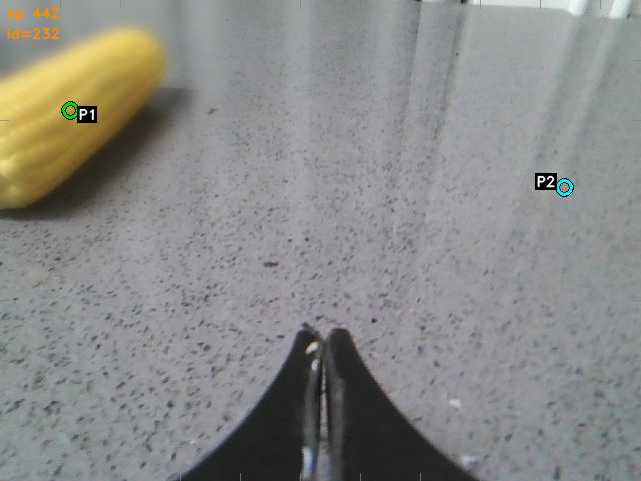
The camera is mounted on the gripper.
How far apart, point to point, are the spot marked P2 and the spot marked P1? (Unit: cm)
24.9 centimetres
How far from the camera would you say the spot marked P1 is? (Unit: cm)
22.5 centimetres
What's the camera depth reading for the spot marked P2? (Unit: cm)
26.4 centimetres
